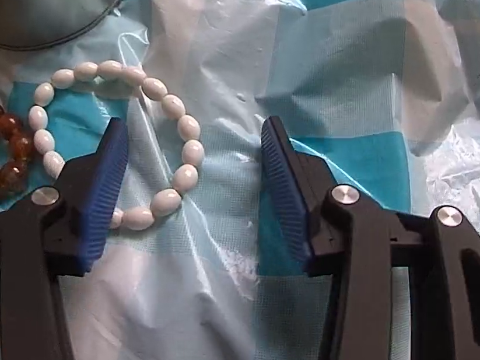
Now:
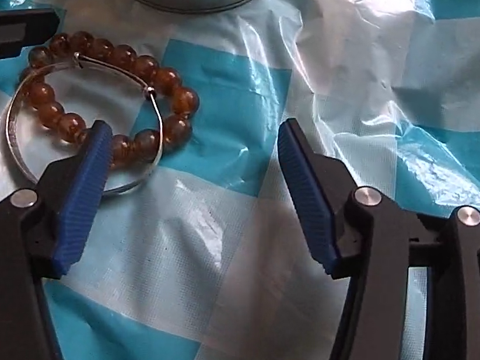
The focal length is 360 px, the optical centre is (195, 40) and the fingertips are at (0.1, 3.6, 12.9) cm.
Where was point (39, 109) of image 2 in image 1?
out of view
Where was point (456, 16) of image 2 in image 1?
[331, 1]
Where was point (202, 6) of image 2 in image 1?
[45, 40]
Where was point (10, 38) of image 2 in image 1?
out of view
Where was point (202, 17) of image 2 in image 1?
[45, 51]
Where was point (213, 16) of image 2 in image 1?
[56, 48]
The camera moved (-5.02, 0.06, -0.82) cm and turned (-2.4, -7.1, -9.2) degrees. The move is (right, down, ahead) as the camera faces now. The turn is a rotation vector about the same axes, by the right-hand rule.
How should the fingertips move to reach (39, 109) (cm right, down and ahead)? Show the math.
Match in image 1: out of view, so can't triangulate
Estimated depth ≈ 13.5 cm
Right of the camera ≈ -6.4 cm
Down from the camera ≈ 2.8 cm
From the fingertips = (right, down, depth) - fingertips = (-6.4, 2.8, 13.5) - (0.1, 3.6, 12.9) = (-6.5, -0.8, 0.6) cm
Would closing now pinch that exact spot? no
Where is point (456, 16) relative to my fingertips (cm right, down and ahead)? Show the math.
Match in image 1: (331, 1)
Lens distortion: too large to triangulate
Estimated depth ≈ 14.0 cm
Right of the camera ≈ 12.6 cm
Down from the camera ≈ -1.2 cm
From the fingertips = (right, down, depth) - fingertips = (12.6, -1.2, 14.0) - (0.1, 3.6, 12.9) = (12.5, -4.8, 1.1) cm
Would closing now pinch that exact spot? no
